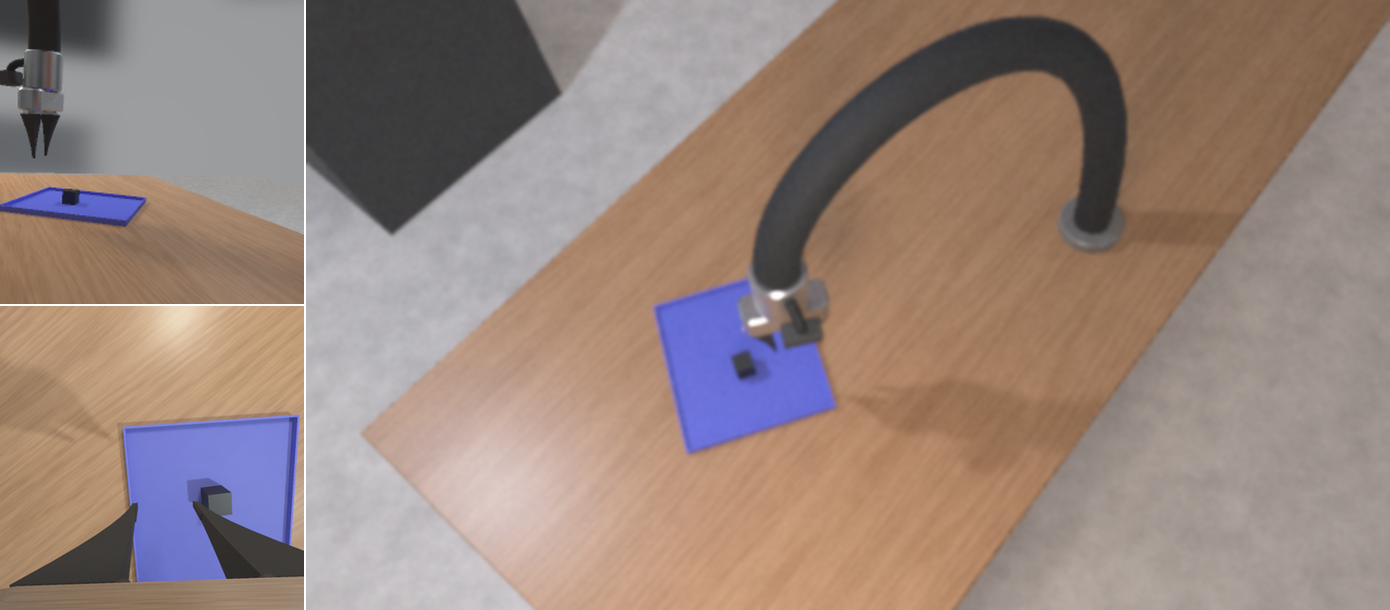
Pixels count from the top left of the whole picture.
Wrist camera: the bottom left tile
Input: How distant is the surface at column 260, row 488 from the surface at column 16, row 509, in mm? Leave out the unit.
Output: 296
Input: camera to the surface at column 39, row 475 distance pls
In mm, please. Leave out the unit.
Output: 211
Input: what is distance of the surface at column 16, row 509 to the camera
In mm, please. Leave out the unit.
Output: 217
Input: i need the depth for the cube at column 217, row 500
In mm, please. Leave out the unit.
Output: 198
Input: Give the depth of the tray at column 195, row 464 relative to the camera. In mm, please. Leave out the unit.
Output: 216
